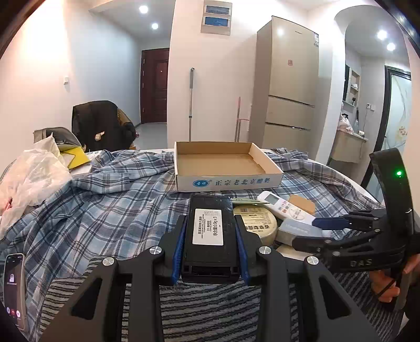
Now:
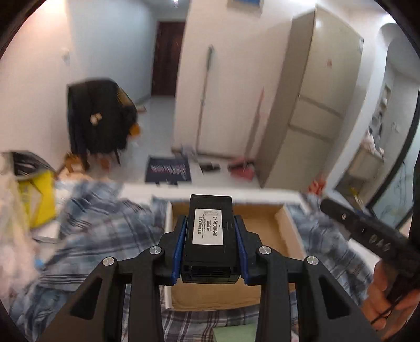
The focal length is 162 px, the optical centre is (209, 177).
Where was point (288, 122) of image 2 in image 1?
[265, 121]
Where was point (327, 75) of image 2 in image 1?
[290, 73]
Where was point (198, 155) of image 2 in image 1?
hidden
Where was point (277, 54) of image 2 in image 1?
[248, 66]
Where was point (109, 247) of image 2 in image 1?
[134, 169]
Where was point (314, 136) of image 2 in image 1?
[290, 128]
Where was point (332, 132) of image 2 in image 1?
[306, 122]
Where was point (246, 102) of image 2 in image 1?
[227, 112]
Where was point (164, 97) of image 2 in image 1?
[154, 123]
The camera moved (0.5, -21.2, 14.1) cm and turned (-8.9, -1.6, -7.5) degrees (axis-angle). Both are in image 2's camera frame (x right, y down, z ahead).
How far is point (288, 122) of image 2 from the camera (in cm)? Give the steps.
In image 1: (265, 121)
Lens distortion: too large to triangulate
Depth: about 107.1 cm
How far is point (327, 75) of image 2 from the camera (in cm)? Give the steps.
In image 1: (290, 73)
Lens distortion: too large to triangulate
Depth: about 74.1 cm
